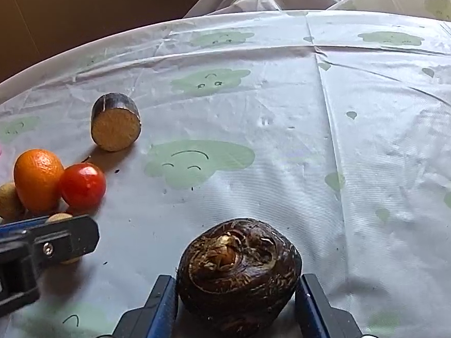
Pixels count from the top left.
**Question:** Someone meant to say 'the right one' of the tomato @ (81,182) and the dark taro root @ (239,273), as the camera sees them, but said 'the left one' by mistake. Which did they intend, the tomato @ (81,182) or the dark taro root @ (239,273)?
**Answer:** the dark taro root

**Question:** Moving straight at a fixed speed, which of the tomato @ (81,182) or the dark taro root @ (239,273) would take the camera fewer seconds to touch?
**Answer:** the dark taro root

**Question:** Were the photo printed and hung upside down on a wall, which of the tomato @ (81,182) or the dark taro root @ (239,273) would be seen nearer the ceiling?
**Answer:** the dark taro root

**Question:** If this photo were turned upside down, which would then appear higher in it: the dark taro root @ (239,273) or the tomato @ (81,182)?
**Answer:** the dark taro root

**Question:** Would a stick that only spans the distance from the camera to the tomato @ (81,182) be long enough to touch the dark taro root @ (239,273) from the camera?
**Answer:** yes

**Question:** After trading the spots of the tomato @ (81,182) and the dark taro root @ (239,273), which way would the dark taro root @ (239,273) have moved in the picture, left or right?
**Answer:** left

